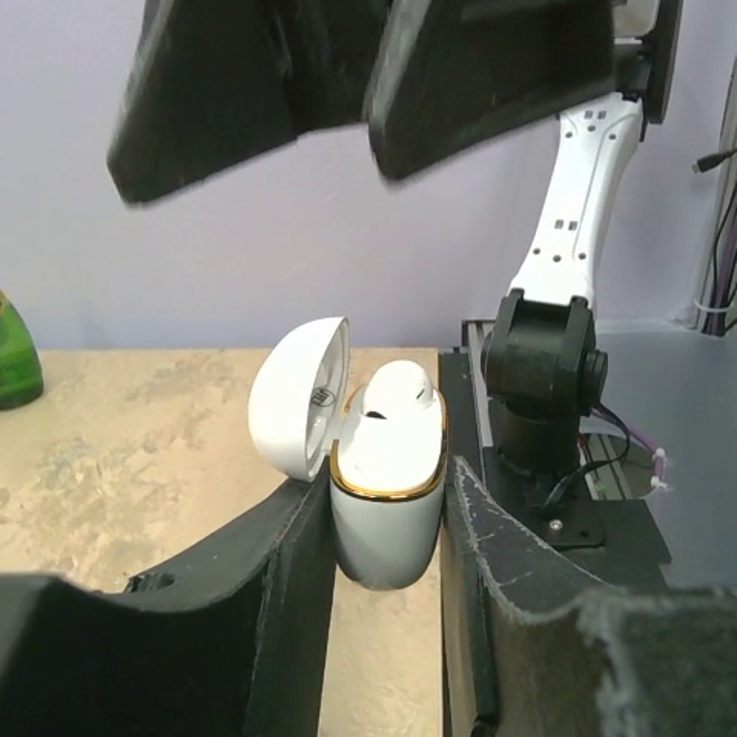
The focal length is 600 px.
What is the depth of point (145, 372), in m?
0.685
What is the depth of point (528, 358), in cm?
42.3
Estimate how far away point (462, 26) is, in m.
0.119
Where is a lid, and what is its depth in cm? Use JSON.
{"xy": [298, 387], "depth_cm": 11.3}
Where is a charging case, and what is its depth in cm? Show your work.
Location: (387, 459)
Endpoints: (287, 335), (435, 545)
Apparent size = sqrt((435 - 287)^2 + (545 - 335)^2) = 257 px
Actual size ≈ 5.2 cm
Depth = focal length * actual size / apparent size = 600 * 5.2 / 257 = 12.1 cm
